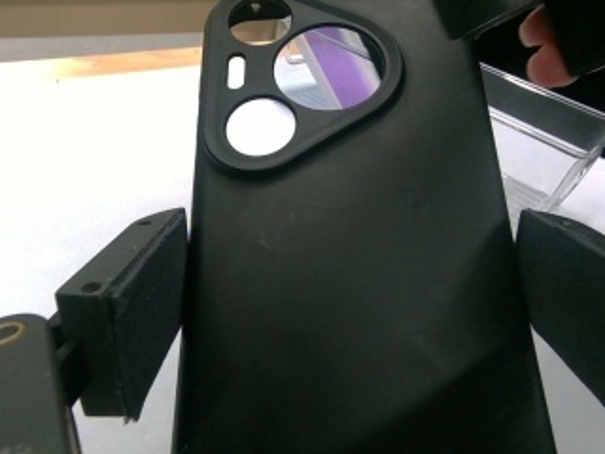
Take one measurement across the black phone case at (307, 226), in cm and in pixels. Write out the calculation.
True size ≈ 7.0 cm
Edge pixels: (193, 226), (507, 226)
Apparent size = 507 − 193 = 314 px
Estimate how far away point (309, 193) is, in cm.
9.5
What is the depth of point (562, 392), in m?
0.191
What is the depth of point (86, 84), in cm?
33.8
